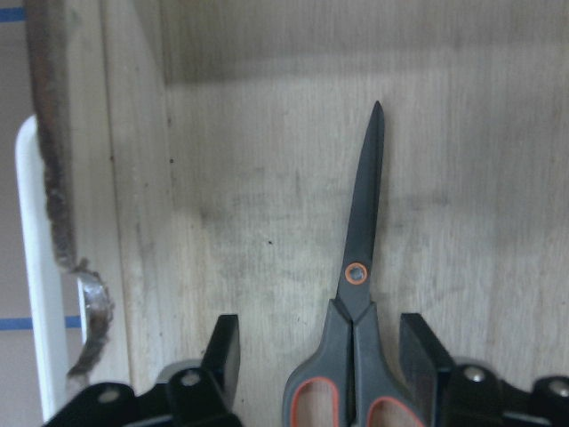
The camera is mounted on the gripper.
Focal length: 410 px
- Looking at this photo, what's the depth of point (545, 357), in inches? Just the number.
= 7.7
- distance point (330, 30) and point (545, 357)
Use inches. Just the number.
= 7.3
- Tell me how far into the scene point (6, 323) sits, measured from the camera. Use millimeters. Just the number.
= 338
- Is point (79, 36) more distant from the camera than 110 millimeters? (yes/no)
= Yes.
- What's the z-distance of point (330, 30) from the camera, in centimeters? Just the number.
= 19.3
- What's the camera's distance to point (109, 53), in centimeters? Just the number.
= 16.1
